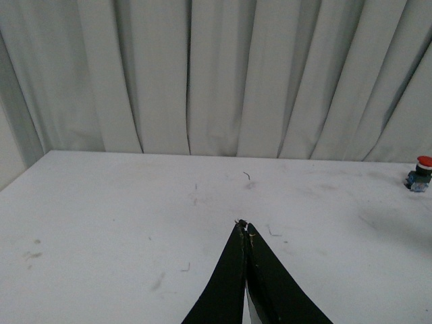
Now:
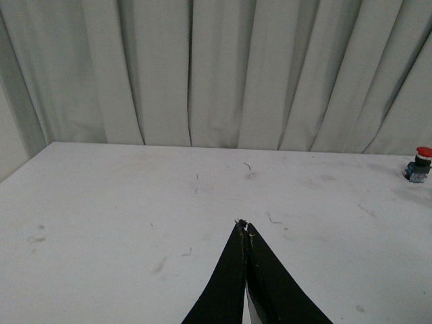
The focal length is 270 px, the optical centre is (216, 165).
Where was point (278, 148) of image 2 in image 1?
[278, 157]
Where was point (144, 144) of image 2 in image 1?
[143, 152]
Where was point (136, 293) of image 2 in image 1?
[133, 313]
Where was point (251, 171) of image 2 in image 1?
[250, 180]
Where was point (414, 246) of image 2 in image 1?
[416, 259]
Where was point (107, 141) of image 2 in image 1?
[105, 149]
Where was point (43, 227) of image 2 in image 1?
[39, 242]
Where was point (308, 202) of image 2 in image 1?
[308, 213]
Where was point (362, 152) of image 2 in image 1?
[363, 160]
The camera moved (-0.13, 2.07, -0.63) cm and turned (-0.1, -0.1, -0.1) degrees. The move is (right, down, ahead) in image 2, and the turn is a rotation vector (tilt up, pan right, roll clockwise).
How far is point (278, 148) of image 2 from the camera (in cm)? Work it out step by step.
In image 1: (278, 157)
Lens distortion: small
With the camera's turn undone = (278, 157) rotated by (0.1, 0.1, 0.1) degrees = (279, 157)
Shift in y = 157 − 148 = 9 px, too small to triangulate
Estimated depth ≈ 71.2 cm
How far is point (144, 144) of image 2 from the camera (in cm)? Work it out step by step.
In image 1: (143, 152)
Lens distortion: small
With the camera's turn undone = (143, 152) rotated by (0.1, 0.1, 0.1) degrees = (144, 151)
Shift in y = 151 − 144 = 7 px, too small to triangulate
Estimated depth ≈ 70.9 cm
